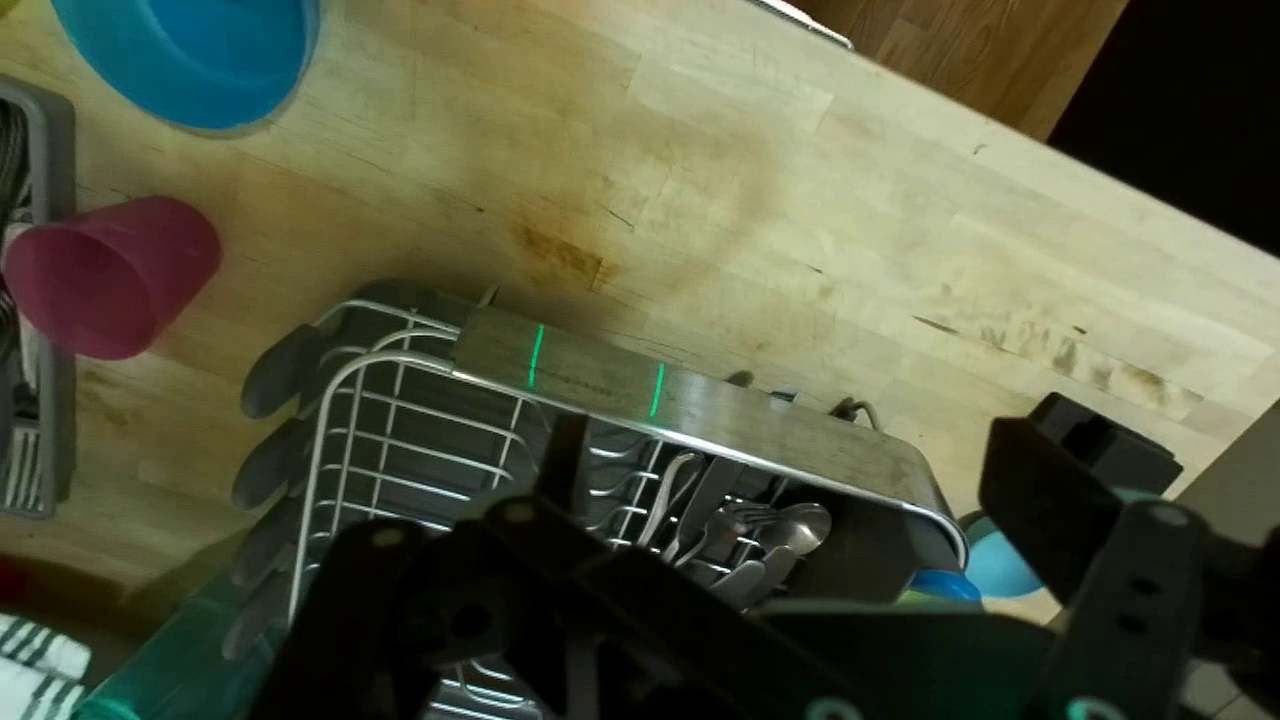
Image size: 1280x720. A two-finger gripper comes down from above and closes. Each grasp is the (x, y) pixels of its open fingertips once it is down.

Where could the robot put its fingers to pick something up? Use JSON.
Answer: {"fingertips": [[249, 357], [319, 376]]}

